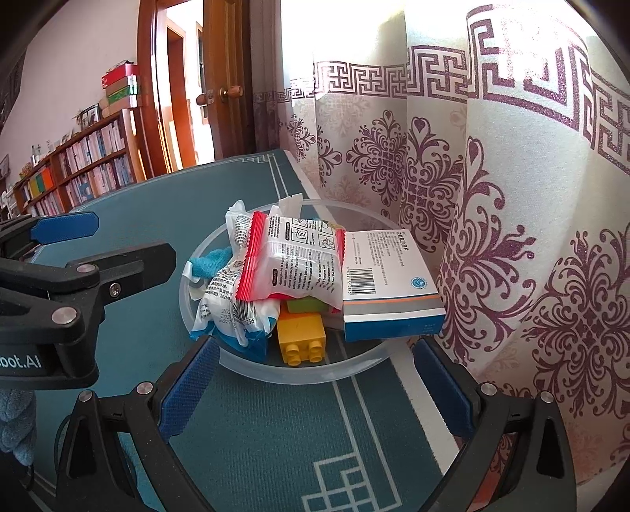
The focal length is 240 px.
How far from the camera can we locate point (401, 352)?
0.570 feet

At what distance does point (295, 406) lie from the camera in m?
0.146

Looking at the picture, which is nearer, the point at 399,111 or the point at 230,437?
the point at 230,437

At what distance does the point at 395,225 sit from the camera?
0.249 m

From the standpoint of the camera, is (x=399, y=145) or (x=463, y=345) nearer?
(x=463, y=345)

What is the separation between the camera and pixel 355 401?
148 millimetres

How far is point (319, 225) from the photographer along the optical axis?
0.160 metres

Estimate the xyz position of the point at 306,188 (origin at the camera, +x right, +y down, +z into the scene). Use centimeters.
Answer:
(-1.5, -13.8, 41.1)

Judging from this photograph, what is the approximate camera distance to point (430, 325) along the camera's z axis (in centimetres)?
13.2

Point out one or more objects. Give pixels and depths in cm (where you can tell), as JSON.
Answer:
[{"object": "patterned curtain", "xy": [492, 189], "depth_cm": 8.1}, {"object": "green brick", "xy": [307, 304], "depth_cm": 16.3}, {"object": "yellow brick", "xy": [301, 337], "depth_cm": 15.5}, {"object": "red-edged sachet", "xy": [299, 260], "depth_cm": 13.9}, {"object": "wooden door", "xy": [228, 79], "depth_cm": 69.5}, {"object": "bookshelf", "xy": [78, 166]}]

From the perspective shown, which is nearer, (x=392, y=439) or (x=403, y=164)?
(x=392, y=439)

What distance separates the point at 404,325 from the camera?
13.3cm

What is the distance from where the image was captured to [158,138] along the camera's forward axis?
120.0 centimetres

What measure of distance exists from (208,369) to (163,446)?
0.054m

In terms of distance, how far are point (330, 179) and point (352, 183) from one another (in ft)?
0.123

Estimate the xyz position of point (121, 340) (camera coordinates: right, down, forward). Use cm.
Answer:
(-19.5, 7.4, 17.8)

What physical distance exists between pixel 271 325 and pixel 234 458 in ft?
0.318

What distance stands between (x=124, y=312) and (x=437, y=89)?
372 mm
